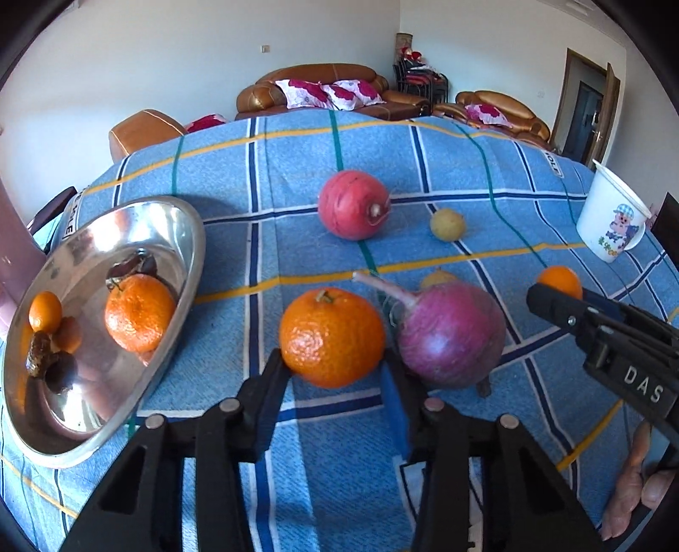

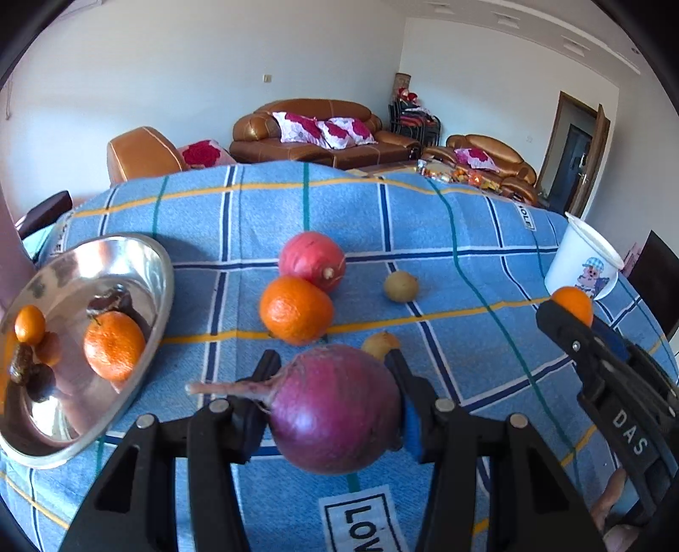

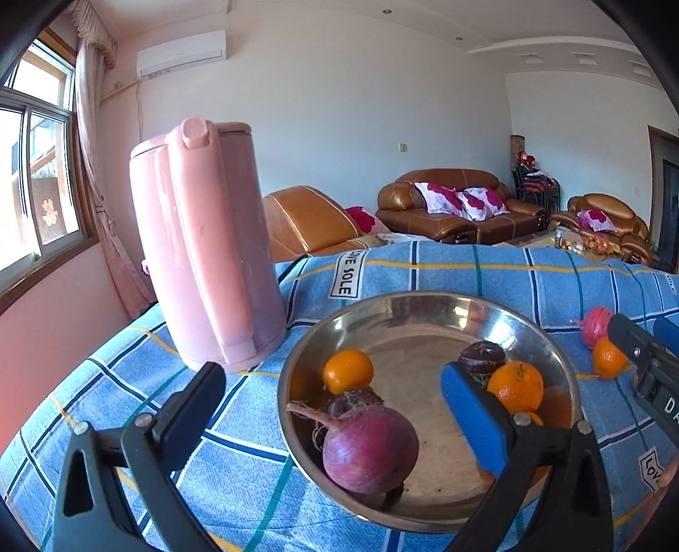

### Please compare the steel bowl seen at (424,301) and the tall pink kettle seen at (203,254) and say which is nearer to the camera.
Closer: the tall pink kettle

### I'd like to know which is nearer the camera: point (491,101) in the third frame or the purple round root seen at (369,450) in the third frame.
The purple round root seen at (369,450) in the third frame is closest.

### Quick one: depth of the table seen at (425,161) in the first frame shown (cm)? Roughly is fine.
The camera is 21cm from the table seen at (425,161) in the first frame shown.

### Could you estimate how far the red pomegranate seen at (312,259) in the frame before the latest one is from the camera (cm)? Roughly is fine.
Approximately 18cm.

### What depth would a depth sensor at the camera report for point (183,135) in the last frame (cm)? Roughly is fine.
Around 11cm.

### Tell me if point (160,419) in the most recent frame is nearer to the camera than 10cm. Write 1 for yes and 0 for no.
1

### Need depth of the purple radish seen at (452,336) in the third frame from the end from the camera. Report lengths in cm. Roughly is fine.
Depth: 9cm.

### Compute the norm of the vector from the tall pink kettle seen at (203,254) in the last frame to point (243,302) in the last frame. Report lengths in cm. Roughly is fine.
The distance is about 4cm.

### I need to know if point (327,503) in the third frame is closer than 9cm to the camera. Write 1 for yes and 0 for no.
0

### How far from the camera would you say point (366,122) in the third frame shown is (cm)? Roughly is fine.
That's 217cm.

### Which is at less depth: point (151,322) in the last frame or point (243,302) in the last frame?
Should be point (243,302) in the last frame.

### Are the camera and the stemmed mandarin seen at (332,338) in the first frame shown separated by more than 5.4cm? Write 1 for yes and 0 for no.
1

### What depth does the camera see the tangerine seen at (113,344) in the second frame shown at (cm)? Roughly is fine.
I'd estimate 11cm.

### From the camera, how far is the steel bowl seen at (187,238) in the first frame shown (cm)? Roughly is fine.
Close to 15cm.

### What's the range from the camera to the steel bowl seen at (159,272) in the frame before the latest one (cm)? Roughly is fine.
Close to 17cm.

